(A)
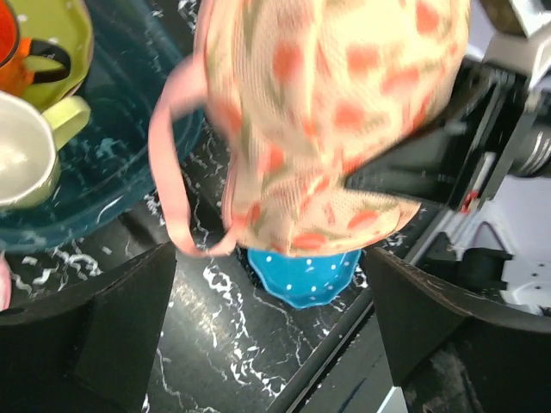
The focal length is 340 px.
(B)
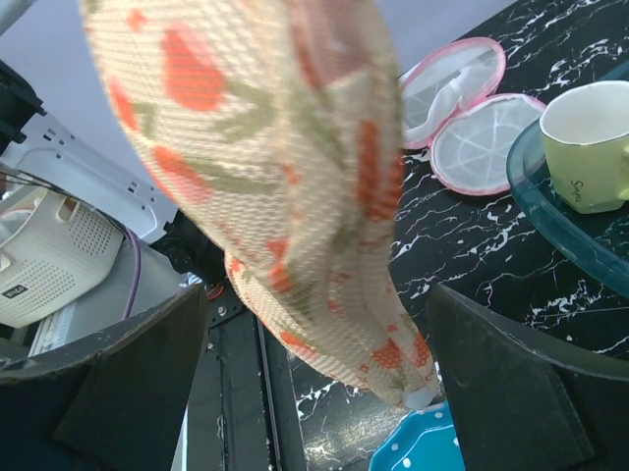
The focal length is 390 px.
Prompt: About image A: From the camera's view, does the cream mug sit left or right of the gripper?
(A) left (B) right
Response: (A) left

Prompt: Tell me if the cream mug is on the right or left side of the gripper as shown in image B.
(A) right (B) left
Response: (A) right

